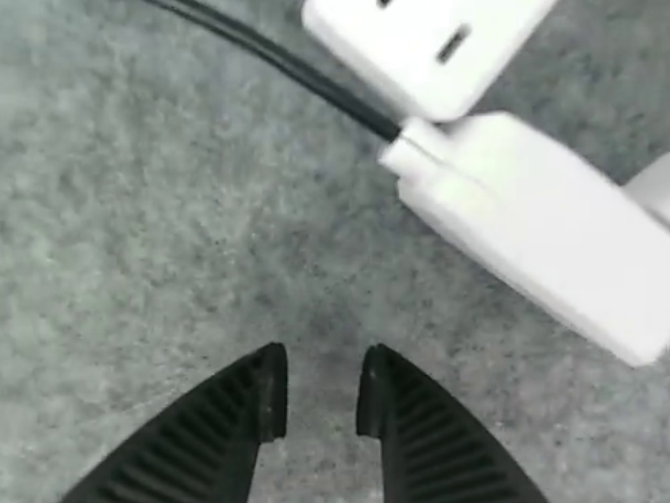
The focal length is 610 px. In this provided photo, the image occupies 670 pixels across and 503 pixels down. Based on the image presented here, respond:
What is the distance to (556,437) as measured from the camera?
0.460 feet

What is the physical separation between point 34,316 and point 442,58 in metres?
0.090

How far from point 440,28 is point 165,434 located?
7.7 centimetres

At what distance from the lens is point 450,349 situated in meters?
0.131

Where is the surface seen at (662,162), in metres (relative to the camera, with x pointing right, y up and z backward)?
(0.063, 0.017, -0.119)

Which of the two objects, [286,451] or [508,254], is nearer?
[508,254]

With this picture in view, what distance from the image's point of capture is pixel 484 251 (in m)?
0.101

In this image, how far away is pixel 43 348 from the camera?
4.76 inches

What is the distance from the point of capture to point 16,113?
10.9 cm

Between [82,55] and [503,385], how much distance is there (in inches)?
4.21

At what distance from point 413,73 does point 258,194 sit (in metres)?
0.038

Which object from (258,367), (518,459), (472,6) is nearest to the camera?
(472,6)

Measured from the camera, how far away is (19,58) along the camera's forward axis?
106 mm

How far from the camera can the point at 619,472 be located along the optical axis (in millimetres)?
145

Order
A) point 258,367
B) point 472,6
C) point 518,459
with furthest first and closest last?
point 518,459
point 258,367
point 472,6

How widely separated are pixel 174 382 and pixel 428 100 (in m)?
0.076

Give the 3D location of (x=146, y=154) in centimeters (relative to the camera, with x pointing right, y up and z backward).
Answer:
(-3.5, 1.8, -11.3)

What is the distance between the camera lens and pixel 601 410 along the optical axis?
5.50 inches

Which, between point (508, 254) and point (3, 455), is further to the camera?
point (3, 455)

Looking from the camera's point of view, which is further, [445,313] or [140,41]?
[445,313]

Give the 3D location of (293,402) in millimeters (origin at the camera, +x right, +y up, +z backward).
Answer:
(-9, -33, -130)

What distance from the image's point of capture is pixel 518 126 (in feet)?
0.318
